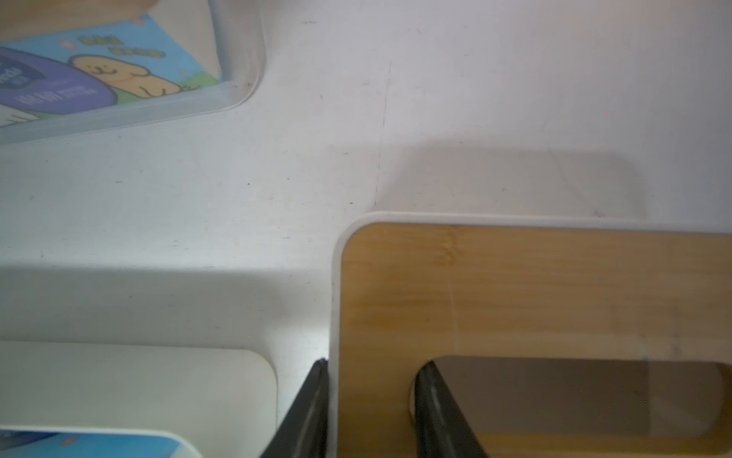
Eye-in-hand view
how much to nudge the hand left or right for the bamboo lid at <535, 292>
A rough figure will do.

Roughly 0.05m to the right.

